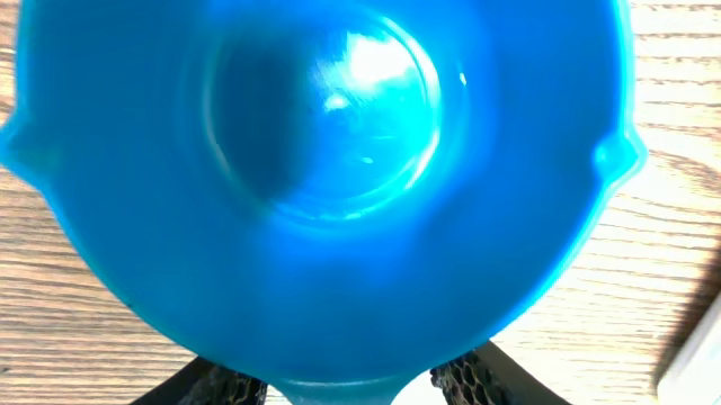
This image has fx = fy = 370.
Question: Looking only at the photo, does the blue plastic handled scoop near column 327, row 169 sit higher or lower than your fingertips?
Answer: higher

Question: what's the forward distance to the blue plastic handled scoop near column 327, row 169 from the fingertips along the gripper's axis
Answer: about 0.9 in

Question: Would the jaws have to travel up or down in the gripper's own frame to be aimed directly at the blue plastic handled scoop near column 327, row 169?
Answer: up

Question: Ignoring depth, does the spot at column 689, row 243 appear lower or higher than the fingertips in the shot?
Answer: higher

